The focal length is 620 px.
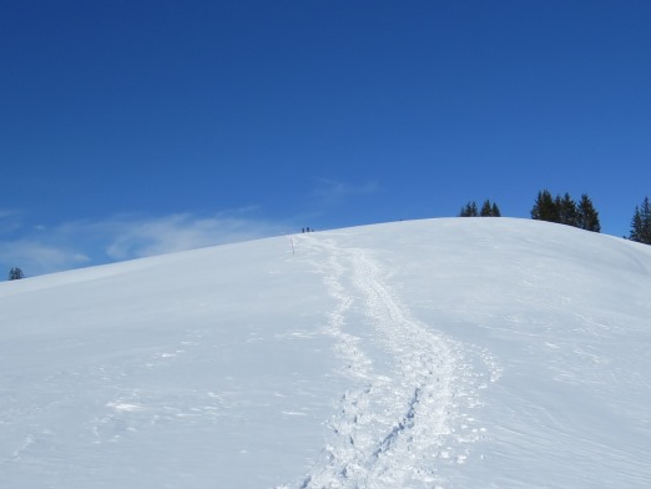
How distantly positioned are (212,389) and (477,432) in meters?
4.46

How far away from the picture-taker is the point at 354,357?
12710 millimetres

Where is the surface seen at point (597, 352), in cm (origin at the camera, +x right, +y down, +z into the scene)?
(646, 258, 1402)

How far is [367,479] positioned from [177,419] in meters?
3.29

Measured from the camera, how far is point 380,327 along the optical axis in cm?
1564

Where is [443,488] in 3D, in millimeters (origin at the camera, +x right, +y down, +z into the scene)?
(1340, 2778, 6726)

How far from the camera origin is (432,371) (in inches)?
466

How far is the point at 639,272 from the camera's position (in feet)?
92.2

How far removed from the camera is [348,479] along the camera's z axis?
22.6ft

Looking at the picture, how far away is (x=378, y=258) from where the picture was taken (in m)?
28.3

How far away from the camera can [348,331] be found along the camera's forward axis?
49.7 feet

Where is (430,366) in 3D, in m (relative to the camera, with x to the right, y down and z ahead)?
(2.14, 2.48, 12.17)

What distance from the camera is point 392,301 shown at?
19290 mm

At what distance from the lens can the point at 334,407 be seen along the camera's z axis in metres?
9.57
